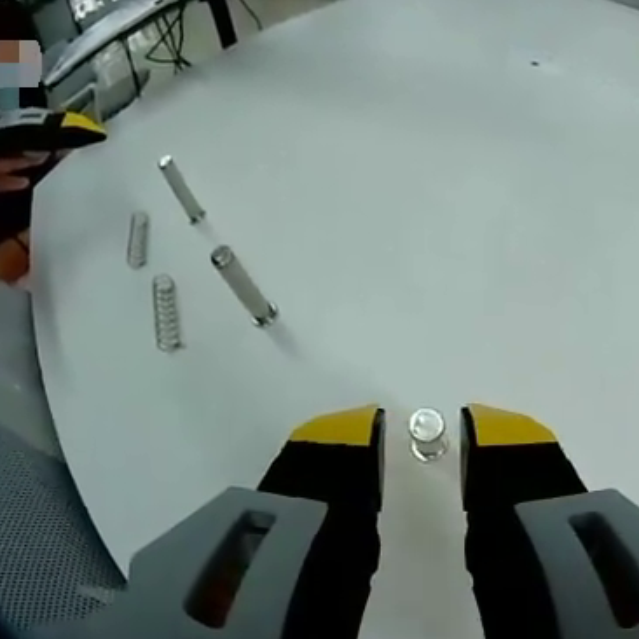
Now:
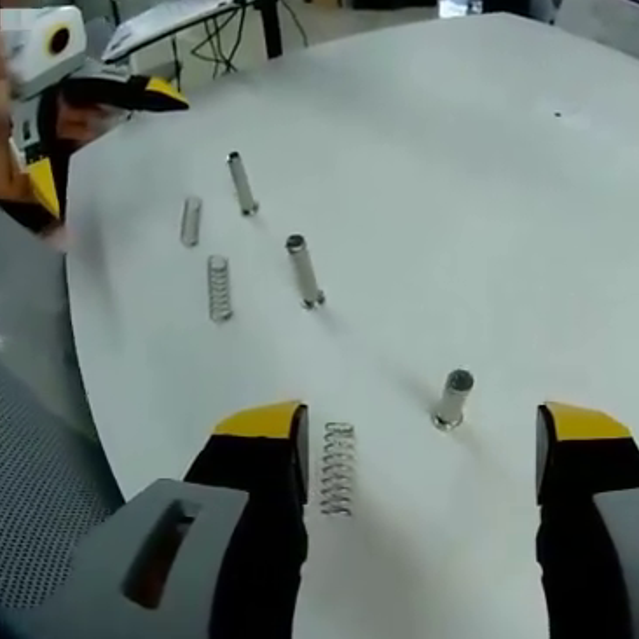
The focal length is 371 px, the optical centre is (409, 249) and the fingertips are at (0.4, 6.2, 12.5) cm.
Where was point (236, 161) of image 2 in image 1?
[171, 169]
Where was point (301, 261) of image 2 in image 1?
[233, 275]
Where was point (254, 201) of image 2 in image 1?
[199, 207]
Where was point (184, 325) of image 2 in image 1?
[135, 359]
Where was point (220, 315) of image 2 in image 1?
[170, 343]
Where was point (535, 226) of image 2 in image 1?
[519, 192]
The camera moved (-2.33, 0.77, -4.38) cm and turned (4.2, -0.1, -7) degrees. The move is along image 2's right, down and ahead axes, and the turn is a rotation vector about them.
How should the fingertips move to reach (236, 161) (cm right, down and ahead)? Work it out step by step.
In image 1: (171, 169)
Lens distortion: too large to triangulate
Depth: about 26.4 cm
Right of the camera: about -13.6 cm
Down from the camera: about -6.9 cm
From the fingertips = (right, down, depth) - fingertips = (-13.6, -6.9, 26.4) - (0.4, 6.2, 12.5) = (-14.0, -13.1, 13.9) cm
Is that point where the fingertips would close? no
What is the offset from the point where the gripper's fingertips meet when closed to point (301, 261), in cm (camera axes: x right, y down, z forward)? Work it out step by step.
In image 1: (233, 275)
Lens distortion: too large to triangulate
Depth: about 20.9 cm
Right of the camera: about -6.3 cm
Down from the camera: about 0.7 cm
From the fingertips = (right, down, depth) - fingertips = (-6.3, 0.7, 20.9) - (0.4, 6.2, 12.5) = (-6.7, -5.5, 8.4) cm
Is that point where the fingertips would close? no
